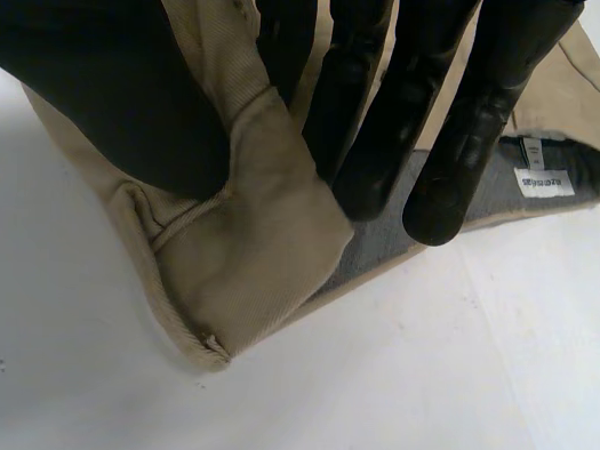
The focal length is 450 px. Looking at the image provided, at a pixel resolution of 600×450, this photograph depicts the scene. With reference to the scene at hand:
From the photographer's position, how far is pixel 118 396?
0.413 feet

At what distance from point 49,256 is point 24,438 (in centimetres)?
4.8

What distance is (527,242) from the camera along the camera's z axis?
0.245m

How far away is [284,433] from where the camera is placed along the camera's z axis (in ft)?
0.478

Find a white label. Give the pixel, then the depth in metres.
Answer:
[544,182], 0.263 metres

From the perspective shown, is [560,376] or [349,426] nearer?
[349,426]

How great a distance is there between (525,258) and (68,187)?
0.721 ft

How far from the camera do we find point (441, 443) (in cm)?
17.7

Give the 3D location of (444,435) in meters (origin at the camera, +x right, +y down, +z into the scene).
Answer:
(0.058, 0.085, 0.179)

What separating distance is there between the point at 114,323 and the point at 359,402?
9.0 centimetres

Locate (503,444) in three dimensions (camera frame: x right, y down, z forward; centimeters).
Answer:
(8.9, 9.6, 19.5)

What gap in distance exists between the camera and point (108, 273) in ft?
0.437

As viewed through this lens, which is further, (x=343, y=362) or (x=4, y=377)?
(x=343, y=362)

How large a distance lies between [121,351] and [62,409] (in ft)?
0.068

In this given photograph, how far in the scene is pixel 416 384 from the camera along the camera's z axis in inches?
7.03

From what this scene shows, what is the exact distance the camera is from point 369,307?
17.7 cm

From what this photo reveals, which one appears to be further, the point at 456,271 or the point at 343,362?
the point at 456,271

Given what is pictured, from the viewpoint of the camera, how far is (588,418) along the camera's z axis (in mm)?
230

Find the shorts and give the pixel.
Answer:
[254, 248]
